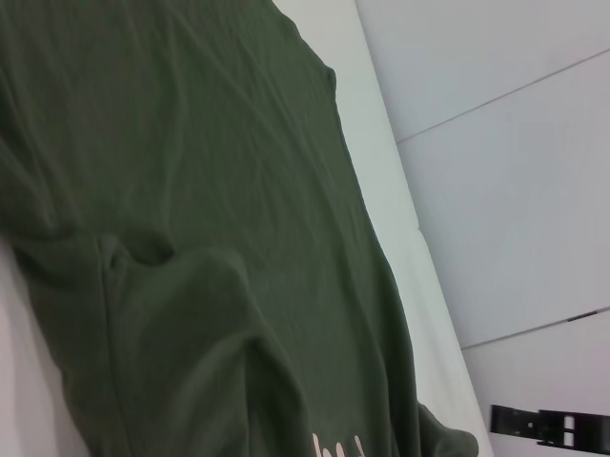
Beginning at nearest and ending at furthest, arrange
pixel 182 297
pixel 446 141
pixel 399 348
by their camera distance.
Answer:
pixel 182 297, pixel 399 348, pixel 446 141

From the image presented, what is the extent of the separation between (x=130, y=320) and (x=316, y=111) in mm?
453

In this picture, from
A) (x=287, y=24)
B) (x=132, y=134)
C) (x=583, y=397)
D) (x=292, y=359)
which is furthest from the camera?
(x=583, y=397)

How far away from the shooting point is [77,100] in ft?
0.904

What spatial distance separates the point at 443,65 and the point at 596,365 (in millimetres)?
553

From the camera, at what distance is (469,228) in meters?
0.954

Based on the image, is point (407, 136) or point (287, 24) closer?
point (287, 24)

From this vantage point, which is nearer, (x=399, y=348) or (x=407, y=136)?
(x=399, y=348)

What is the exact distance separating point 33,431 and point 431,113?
93.0 cm

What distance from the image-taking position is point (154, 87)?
34.7 centimetres

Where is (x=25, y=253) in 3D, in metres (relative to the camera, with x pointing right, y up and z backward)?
(-0.101, -0.008, -0.217)

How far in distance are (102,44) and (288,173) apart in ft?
0.689

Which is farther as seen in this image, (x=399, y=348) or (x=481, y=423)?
(x=481, y=423)

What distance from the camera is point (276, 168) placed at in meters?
0.474

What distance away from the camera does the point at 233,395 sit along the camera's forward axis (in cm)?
23.7

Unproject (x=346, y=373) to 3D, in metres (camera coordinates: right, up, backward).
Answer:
(0.037, -0.111, -0.456)

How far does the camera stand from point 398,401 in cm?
49.9

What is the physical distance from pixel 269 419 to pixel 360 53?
86.8cm

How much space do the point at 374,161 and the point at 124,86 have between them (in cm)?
54.7

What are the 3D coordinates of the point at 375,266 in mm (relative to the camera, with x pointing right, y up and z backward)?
(80, -36, -610)

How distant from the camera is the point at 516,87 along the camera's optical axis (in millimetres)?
969

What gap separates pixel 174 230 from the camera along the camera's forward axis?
1.034 feet

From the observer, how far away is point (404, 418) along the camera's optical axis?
1.603 feet
